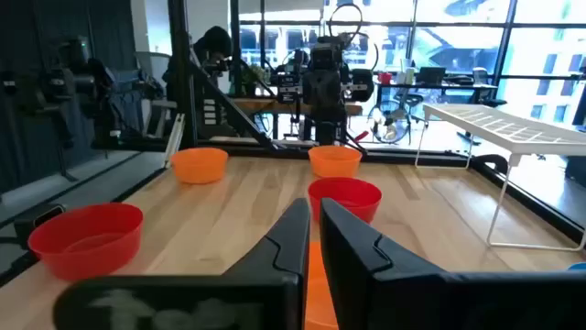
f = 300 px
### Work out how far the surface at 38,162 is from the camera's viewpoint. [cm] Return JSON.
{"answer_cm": 254.3}

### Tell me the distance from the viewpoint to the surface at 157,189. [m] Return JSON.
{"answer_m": 0.579}

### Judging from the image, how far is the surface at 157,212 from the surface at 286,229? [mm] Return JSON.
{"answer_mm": 476}

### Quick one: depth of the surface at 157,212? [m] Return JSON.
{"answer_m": 0.495}

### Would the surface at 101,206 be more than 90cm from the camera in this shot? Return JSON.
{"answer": false}

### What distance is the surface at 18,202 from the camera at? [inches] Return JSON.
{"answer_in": 89.8}

